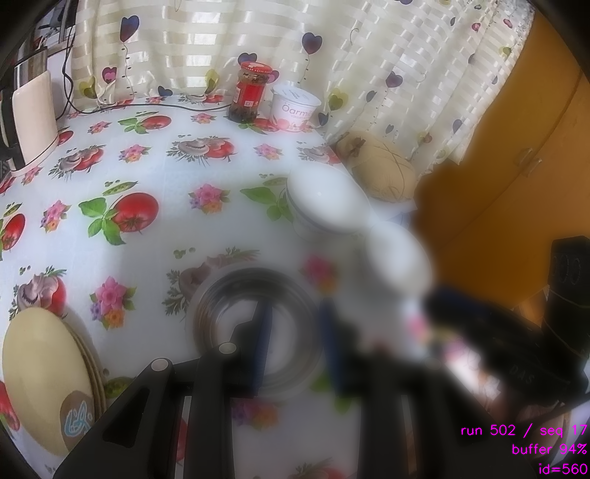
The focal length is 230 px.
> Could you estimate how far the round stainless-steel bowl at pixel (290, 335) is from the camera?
Approximately 8.8 in.
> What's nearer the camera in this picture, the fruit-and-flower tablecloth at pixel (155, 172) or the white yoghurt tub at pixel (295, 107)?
That would be the fruit-and-flower tablecloth.
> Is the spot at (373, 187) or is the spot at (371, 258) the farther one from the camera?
Looks like the spot at (373, 187).
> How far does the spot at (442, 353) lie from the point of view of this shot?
The spot at (442, 353) sits about 10.4 in away.
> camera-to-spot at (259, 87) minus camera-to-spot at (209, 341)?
Roughly 7.6 in farther from the camera.
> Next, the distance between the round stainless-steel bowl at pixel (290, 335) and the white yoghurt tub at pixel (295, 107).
17.0 in or so.
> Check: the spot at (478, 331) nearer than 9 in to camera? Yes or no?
Yes.
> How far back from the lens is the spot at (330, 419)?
Roughly 7.2 in.
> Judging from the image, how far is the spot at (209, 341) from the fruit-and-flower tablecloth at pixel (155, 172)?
Just about 10.0 in.
